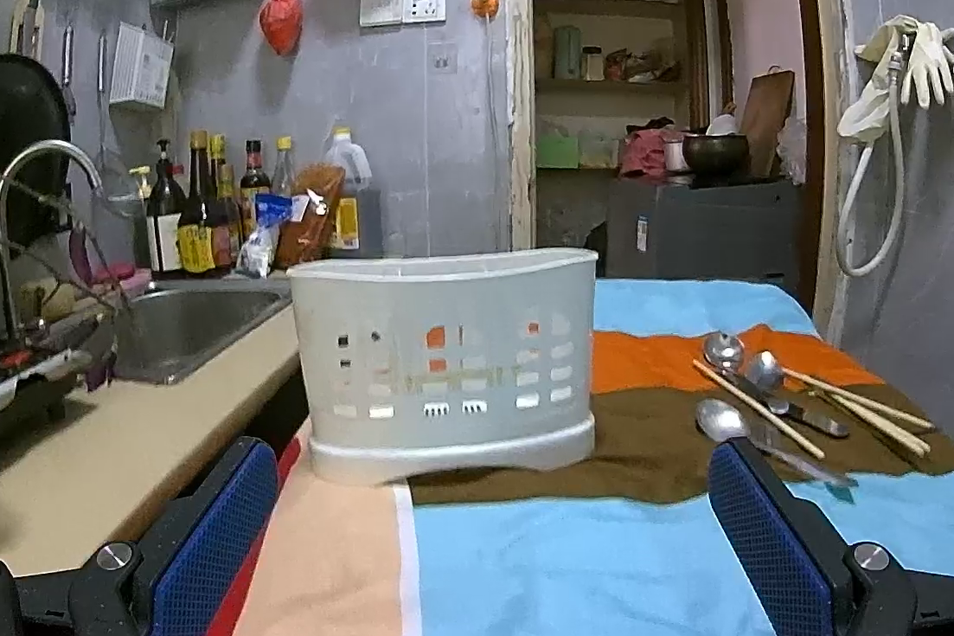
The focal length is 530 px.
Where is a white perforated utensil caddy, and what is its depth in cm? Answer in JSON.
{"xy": [438, 363], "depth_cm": 29.5}
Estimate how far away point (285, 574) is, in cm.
21.6
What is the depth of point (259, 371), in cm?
46.7
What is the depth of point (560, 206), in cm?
221.4
